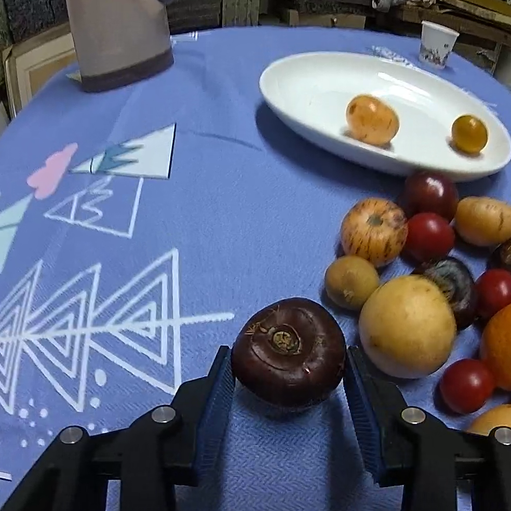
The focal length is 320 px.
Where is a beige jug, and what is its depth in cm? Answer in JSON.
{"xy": [107, 36], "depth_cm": 29.4}
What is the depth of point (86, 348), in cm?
14.5
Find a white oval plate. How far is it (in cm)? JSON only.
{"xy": [309, 90], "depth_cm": 30.7}
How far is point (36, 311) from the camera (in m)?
0.153
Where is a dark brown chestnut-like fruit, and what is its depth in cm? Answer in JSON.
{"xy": [289, 350], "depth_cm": 11.1}
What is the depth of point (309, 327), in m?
0.116
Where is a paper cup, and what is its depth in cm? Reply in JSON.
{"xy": [436, 38], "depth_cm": 41.2}
